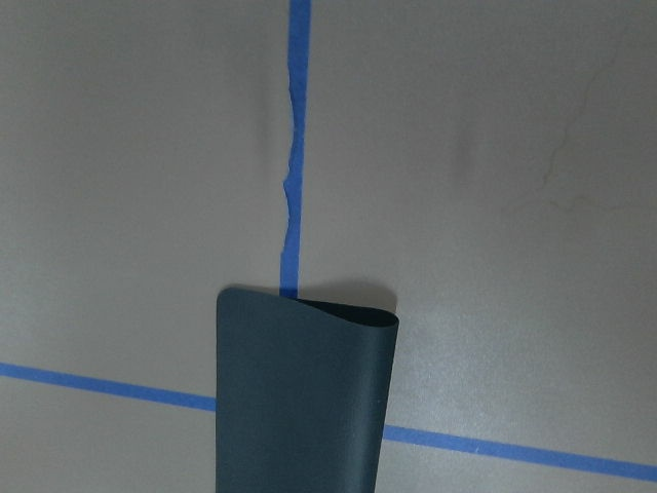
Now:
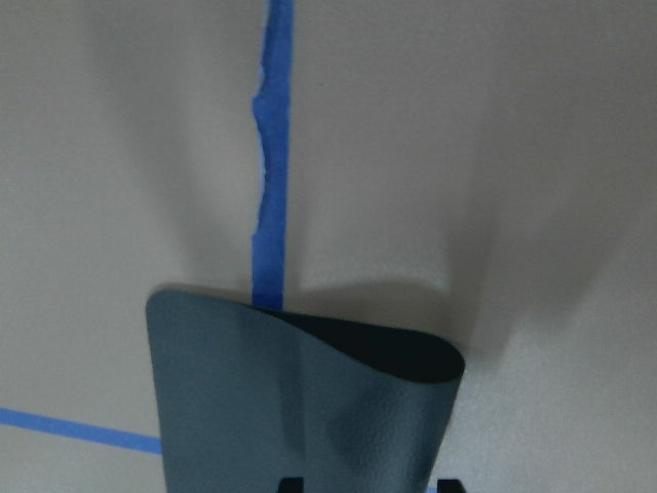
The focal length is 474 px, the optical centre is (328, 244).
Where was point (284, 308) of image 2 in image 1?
[298, 296]
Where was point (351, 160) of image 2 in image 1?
[333, 210]
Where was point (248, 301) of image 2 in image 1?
[277, 293]
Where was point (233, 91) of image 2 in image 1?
[273, 176]
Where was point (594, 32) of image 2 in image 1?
[442, 147]
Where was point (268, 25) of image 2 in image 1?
[291, 145]
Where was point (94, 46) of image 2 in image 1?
[205, 155]
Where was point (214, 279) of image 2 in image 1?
[258, 280]
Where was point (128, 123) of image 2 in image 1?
[218, 193]
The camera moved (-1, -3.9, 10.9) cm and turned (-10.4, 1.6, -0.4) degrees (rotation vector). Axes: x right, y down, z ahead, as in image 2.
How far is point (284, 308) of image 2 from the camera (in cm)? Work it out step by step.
Same point in image 1: (298, 296)
Lens distortion: small
Corrected for the turn = (298, 296) rotated by (10.4, -1.6, 0.4) degrees = (285, 209)
Parallax in y = 209 - 308 = -99 px
Pixels from centre = 209 - 244 = -35 px
Depth = (focal length · move down - pixels from centre · move ahead) / parallax = (474 · (-3.9) - (-35) · 10.9) / (-99) = (-1848.6 - (-381.5)) / (-99) = -1467.1 / (-99) = 14.8 cm
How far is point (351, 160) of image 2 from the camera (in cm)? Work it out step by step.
Same point in image 1: (333, 210)
Lens distortion: small
Corrected for the turn = (333, 210) rotated by (10.4, -1.6, 0.4) degrees = (320, 121)
Parallax in y = 121 - 160 = -39 px
Pixels from centre = 121 - 244 = -123 px
Depth = (focal length · move down - pixels from centre · move ahead) / parallax = (474 · (-3.9) - (-123) · 10.9) / (-39) = (-1848.6 - (-1340.7)) / (-39) = -507.9 / (-39) = 13.0 cm
